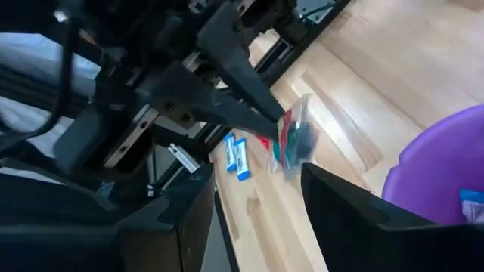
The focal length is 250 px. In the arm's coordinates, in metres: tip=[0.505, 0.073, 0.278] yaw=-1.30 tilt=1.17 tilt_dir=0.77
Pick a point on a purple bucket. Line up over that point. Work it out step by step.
Purple bucket: at (439, 169)
Going straight down, the gripper lands at: (441, 243)
Offset right in the picture ≈ 0.037 m
Offset up in the picture ≈ 0.049 m
Picture right, in the arm's axes = (cos(yaw), sin(yaw)) = (cos(-1.30), sin(-1.30)) = (0.267, -0.964)
Picture up, in the arm's axes = (-sin(yaw), cos(yaw)) = (0.964, 0.267)
Move = offset right × picture right + offset up × picture up = 0.037 × (0.267, -0.964) + 0.049 × (0.964, 0.267) = (0.057, -0.023) m
Goal = tip + move = (0.505, 0.073) + (0.057, -0.023) = (0.562, 0.050) m
Distance to move = √(0.057² + (-0.023)²) = 0.061 m
Lined up already (within 0.02 m)? 0.061 ≥ 0.02, so no
